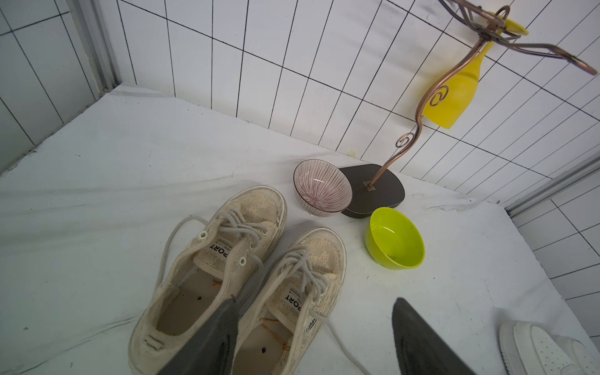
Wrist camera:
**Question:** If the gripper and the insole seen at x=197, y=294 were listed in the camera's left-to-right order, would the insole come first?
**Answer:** yes

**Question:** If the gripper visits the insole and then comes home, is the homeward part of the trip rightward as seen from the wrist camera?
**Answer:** yes

